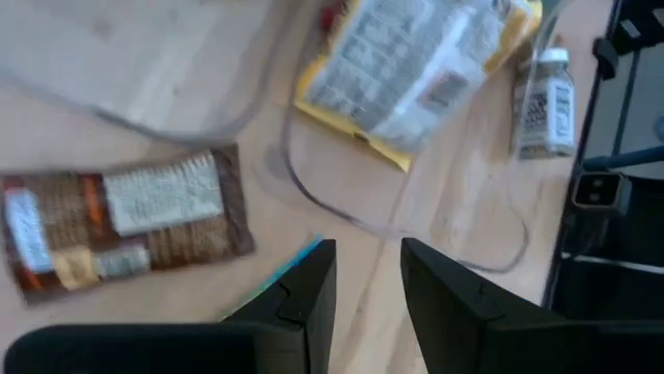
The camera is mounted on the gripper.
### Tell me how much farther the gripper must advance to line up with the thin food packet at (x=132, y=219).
About 6.1 centimeters along the axis.

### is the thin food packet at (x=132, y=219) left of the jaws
yes

